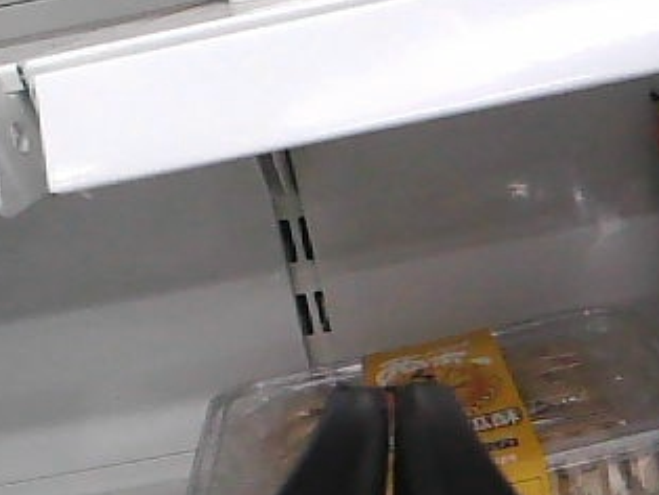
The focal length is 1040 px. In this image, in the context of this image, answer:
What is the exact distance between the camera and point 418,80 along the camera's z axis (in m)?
0.222

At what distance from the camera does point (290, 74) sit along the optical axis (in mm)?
226

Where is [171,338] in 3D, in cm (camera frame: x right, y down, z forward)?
(-10.1, 5.9, 67.5)

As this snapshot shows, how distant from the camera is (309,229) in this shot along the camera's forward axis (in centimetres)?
64.2

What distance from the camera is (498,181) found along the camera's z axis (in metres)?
0.621

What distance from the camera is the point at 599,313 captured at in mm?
584

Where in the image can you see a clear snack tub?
(599, 445)

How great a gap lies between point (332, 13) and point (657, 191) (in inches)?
17.11

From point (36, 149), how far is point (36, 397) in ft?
1.512

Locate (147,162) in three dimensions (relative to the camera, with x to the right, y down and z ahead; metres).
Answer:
(-0.040, -0.019, 0.231)

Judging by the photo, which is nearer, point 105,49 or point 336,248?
point 105,49

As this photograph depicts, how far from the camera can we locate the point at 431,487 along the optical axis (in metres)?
0.092

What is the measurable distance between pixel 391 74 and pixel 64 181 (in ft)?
0.252

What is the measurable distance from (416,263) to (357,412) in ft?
1.761

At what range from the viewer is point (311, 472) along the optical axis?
0.311 feet

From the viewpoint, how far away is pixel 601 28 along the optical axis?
0.710ft

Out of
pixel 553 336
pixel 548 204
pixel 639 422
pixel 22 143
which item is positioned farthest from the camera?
pixel 548 204
